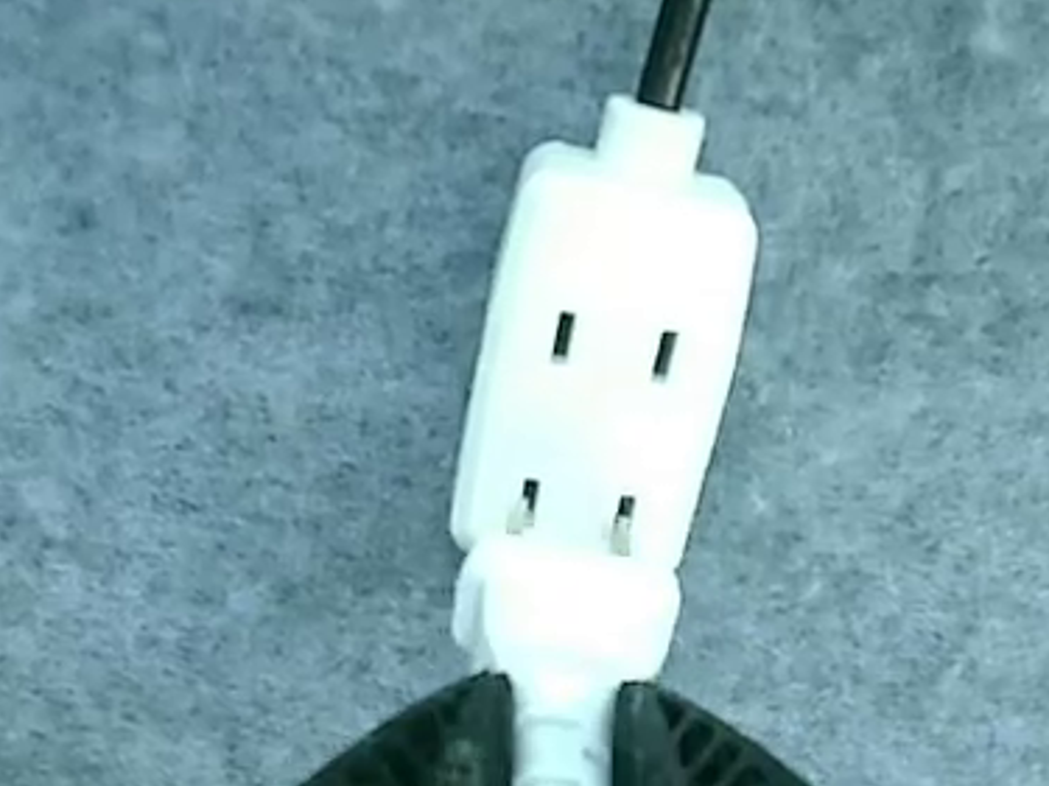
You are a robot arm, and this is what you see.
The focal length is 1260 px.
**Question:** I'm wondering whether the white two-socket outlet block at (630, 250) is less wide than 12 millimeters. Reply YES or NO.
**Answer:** NO

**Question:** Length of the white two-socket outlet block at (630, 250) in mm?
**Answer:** 49

